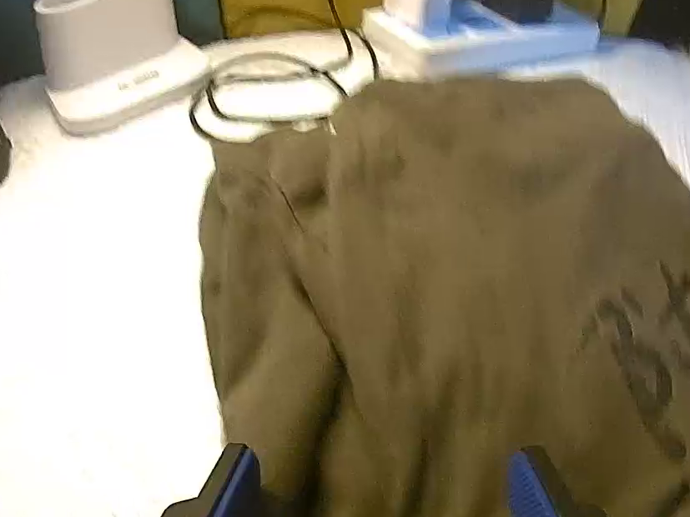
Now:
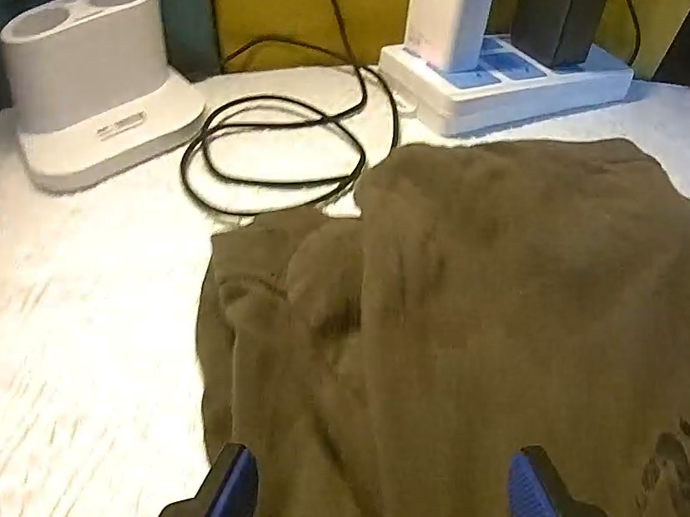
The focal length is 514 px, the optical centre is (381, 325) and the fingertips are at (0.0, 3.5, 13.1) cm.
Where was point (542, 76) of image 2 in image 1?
[509, 31]
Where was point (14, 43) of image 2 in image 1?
[45, 14]
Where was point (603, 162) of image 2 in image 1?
[554, 91]
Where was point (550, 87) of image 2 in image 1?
[516, 40]
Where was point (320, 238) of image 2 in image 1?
[298, 140]
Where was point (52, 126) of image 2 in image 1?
[78, 82]
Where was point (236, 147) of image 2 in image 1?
[237, 93]
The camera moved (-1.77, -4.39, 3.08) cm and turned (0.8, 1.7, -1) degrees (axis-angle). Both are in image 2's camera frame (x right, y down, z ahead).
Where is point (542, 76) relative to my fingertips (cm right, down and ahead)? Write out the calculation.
In image 1: (509, 31)
Lens distortion: noticeable, but triangulation still works here
Without the rotation = (509, 31) rotated by (-0.8, -1.7, 1) degrees = (497, 45)
Shift in x = 497 − 542 = -45 px
Pixels from centre = 497 − 381 = 116 px
Depth = (focal length × move right − pixels from centre × move ahead) / shift = (514 × (-1.77) − 116 × 3.08) / (-45) = (-909.78 − 357.28) / (-45) = -1267.06 / (-45) = 28.2 cm
Right of the camera ≈ 10.0 cm
Down from the camera ≈ -15.6 cm
Offset = (right, down, depth) − fingertips = (10.0, -15.6, 28.2) − (0.0, 3.5, 13.1) = (10.0, -19.1, 15.1) cm
Between the fingers? no
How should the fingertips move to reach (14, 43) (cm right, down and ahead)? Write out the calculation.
In image 1: (45, 14)
Lens distortion: too large to triangulate
Depth by eye ≈ 17.4 cm
Right of the camera ≈ -18.0 cm
Down from the camera ≈ -13.8 cm
Offset = (right, down, depth) − fingertips = (-18.0, -13.8, 17.4) − (0.0, 3.5, 13.1) = (-18.0, -17.3, 4.3) cm
Between the fingers? no
